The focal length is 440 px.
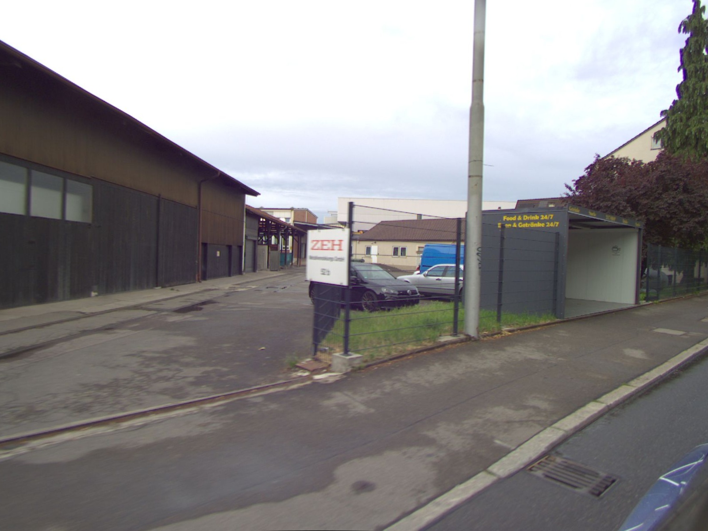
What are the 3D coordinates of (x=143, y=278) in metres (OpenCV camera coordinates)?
(-8.65, 0.54, 17.42)

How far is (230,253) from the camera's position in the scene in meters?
29.3

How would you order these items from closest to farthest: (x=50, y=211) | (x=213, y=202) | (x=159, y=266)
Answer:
(x=50, y=211) < (x=159, y=266) < (x=213, y=202)

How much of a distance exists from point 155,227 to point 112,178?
11.7ft

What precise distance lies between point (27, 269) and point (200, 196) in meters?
12.3

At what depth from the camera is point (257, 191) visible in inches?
1216

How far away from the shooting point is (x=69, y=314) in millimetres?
10656

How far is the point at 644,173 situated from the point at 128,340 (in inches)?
839

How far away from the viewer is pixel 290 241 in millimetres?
69372

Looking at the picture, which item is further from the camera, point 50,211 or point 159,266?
point 159,266

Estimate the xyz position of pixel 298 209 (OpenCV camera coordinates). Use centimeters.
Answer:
(-927, -883, 7179)

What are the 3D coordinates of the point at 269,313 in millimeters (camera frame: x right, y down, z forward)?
(-2389, 1294, 12243)

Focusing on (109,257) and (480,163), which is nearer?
(480,163)

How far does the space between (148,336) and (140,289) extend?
10.3 metres

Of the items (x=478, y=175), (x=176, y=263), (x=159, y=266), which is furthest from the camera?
(x=176, y=263)

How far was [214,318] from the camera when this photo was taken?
35.5 ft

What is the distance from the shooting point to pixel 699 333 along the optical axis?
9.51 meters

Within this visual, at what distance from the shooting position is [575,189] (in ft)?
65.6

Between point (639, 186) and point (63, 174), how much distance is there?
21.2m

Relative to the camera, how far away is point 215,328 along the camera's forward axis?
9.40m

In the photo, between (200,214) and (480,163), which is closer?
(480,163)

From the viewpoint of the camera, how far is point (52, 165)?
12.1m

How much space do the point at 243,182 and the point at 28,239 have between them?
16931 millimetres
